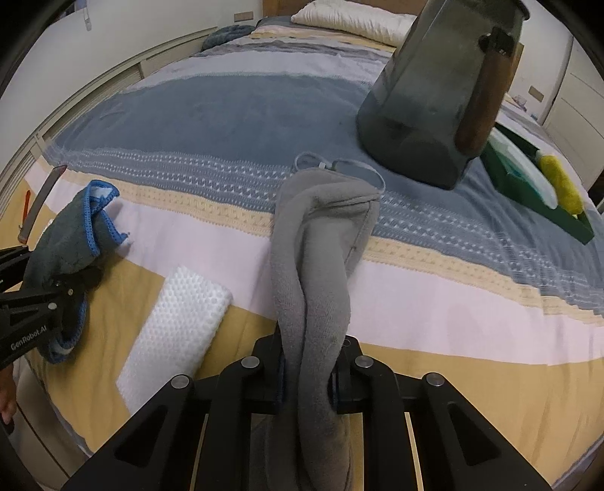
The light grey soft cloth at pixel (317, 257) is how far from the camera (inches)? Digits only. -> 4.0
What's the distance from my viewpoint to point (382, 261) (inches)? Digits only. -> 5.6
What depth would a depth sensor at the camera report for point (154, 377) (inches)? Digits only. -> 4.2
Which one is more distant from the lens: point (325, 310) or point (462, 359)? -> point (462, 359)
What's the camera's distance to point (130, 312) (inches)? Digits only. -> 5.0
How far off is point (442, 248) from whoever took this picture (inches)? Digits only. -> 5.8
In this picture, how far from the camera is point (353, 365) (inches)? Digits only. -> 3.0
Between point (325, 310) and the light grey soft cloth at pixel (317, 257), how far is it (inches)? Digits only. -> 1.0
